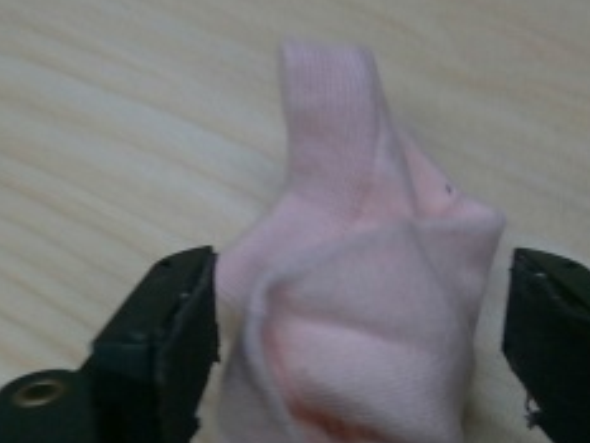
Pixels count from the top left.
Q1. distance from the spot at pixel <24, 6> to the spot at pixel <173, 239> (cm)? Roughly is fine. Return JSON.
A1. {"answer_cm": 10}

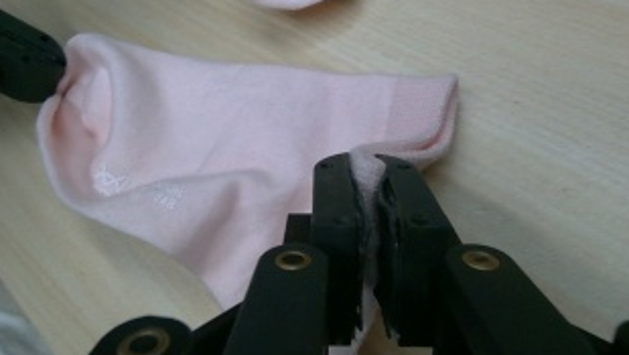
Q2. distance from the spot at pixel <1, 197> to the spot at pixel <157, 278> (cm)? Roughly is fine. Return JSON.
A2. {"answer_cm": 9}

